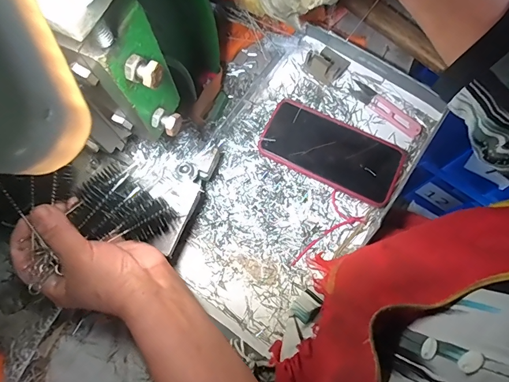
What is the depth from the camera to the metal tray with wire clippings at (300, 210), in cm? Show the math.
Edges: (365, 51), (208, 314)
Real size across the line of sight ≈ 35.2 cm
Size in pixels = √((365 - 208)² + (314 - 51)²) = 306 px
Focal length ≈ 370 px
Depth = focal length · real size / size in pixels = 370 · 35.2 / 306 = 42.6 cm
